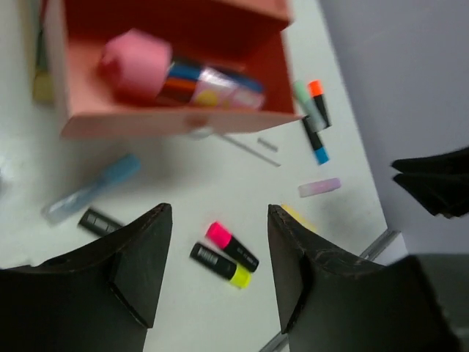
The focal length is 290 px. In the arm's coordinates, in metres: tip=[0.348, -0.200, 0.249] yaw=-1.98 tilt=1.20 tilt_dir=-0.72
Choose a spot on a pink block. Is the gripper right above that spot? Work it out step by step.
Pink block: pixel (135, 62)
Where the gripper would land: (102, 225)
Gap right in the picture ≈ -0.032 m, after correcting for the viewing angle (in raw pixels, the point is right of the landing spot)
Gap up in the picture ≈ 0.102 m
Picture right, in the arm's axes = (cos(yaw), sin(yaw)) = (cos(-1.98), sin(-1.98)) = (-0.398, -0.917)
Picture up, in the arm's axes = (-sin(yaw), cos(yaw)) = (0.917, -0.398)
Move = gap right · picture right + gap up · picture up = -0.032 · (-0.398, -0.917) + 0.102 · (0.917, -0.398) = (0.106, -0.011) m
New position = tip + move = (0.348, -0.200) + (0.106, -0.011) = (0.454, -0.211) m
Distance to move = √(0.106² + (-0.011)²) = 0.107 m
Lined up (within 0.02 m)? 0.107 ≥ 0.02, so no
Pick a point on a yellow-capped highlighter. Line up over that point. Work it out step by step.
Yellow-capped highlighter: pixel (216, 264)
Where the gripper would land: (102, 225)
Gap right in the picture ≈ 0.159 m
Gap up in the picture ≈ -0.050 m
Picture right, in the arm's axes = (cos(yaw), sin(yaw)) = (cos(-1.98), sin(-1.98)) = (-0.398, -0.917)
Picture up, in the arm's axes = (-sin(yaw), cos(yaw)) = (0.917, -0.398)
Move = gap right · picture right + gap up · picture up = 0.159 · (-0.398, -0.917) + (-0.050) · (0.917, -0.398) = (-0.109, -0.126) m
New position = tip + move = (0.348, -0.200) + (-0.109, -0.126) = (0.239, -0.326) m
Distance to move = √((-0.109)² + (-0.126)²) = 0.167 m
Lined up before the move (within 0.02 m)? 0.167 ≥ 0.02, so no
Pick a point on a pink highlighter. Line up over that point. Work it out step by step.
Pink highlighter: pixel (233, 246)
Where the gripper would land: (102, 225)
Gap right in the picture ≈ 0.187 m
Gap up in the picture ≈ -0.025 m
Picture right, in the arm's axes = (cos(yaw), sin(yaw)) = (cos(-1.98), sin(-1.98)) = (-0.398, -0.917)
Picture up, in the arm's axes = (-sin(yaw), cos(yaw)) = (0.917, -0.398)
Move = gap right · picture right + gap up · picture up = 0.187 · (-0.398, -0.917) + (-0.025) · (0.917, -0.398) = (-0.097, -0.162) m
New position = tip + move = (0.348, -0.200) + (-0.097, -0.162) = (0.251, -0.362) m
Distance to move = √((-0.097)² + (-0.162)²) = 0.189 m
Lined up before the move (within 0.02 m)? 0.189 ≥ 0.02, so no
